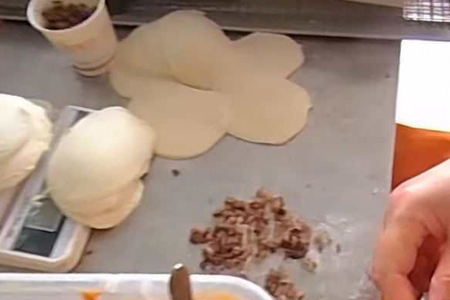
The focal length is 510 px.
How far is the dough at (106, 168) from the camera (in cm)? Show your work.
Opposite edges: (100, 109), (100, 230)
Real size ≈ 11.4 cm
Size in pixels = 230 − 109 = 121 px
Depth = focal length × real size ÷ size in pixels = 510 × 11.4 ÷ 121 = 48.0 cm
